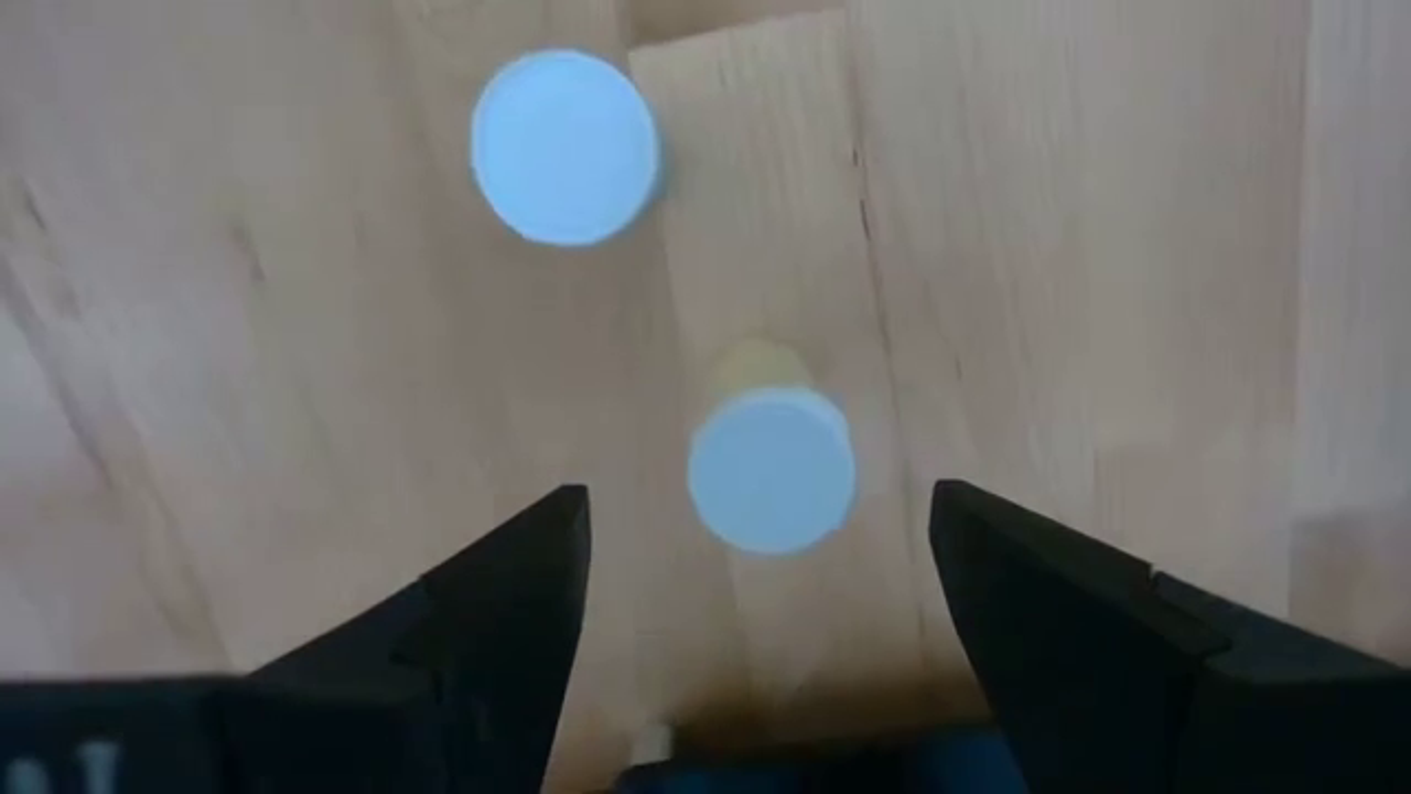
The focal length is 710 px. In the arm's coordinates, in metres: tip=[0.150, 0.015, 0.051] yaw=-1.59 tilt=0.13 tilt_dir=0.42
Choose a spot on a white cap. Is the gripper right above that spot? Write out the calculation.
White cap: pixel (565, 144)
Where the gripper would land: (774, 511)
Offset right in the picture ≈ -0.030 m
Offset up in the picture ≈ 0.054 m
Picture right, in the arm's axes = (cos(yaw), sin(yaw)) = (cos(-1.59), sin(-1.59)) = (-0.019, -1.000)
Picture up, in the arm's axes = (-sin(yaw), cos(yaw)) = (1.000, -0.019)
Move = offset right × picture right + offset up × picture up = -0.030 × (-0.019, -1.000) + 0.054 × (1.000, -0.019) = (0.055, 0.029) m
Goal = tip + move = (0.150, 0.015) + (0.055, 0.029) = (0.205, 0.044) m
Distance to move = √(0.055² + 0.029²) = 0.062 m
Lined up (within 0.02 m)? 0.062 ≥ 0.02, so no
